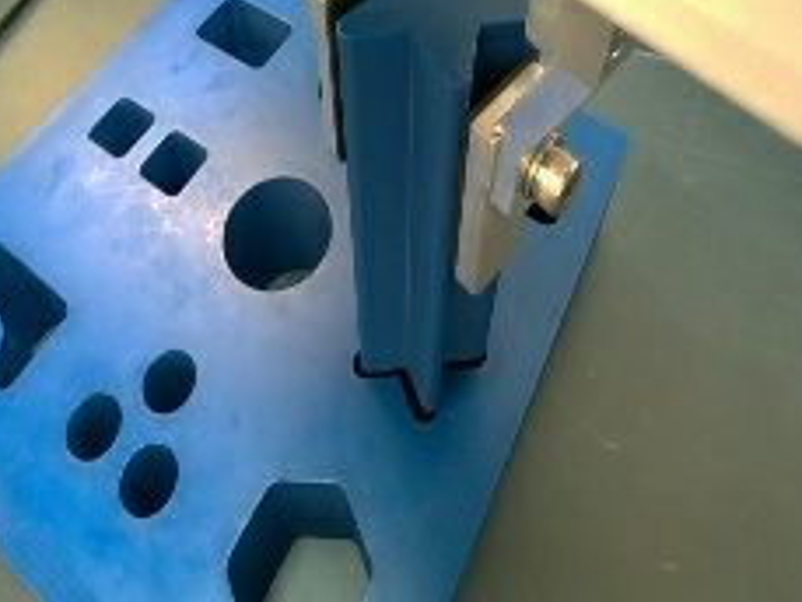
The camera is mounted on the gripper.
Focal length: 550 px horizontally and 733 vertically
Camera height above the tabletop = 0.223 meters
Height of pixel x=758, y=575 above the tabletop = 0.000 meters
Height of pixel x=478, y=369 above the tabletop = 0.050 meters
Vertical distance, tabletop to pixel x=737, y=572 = 0.000 meters
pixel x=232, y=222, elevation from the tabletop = 0.046 meters
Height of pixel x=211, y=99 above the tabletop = 0.050 meters
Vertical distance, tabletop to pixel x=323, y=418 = 0.050 meters
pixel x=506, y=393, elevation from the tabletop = 0.049 meters
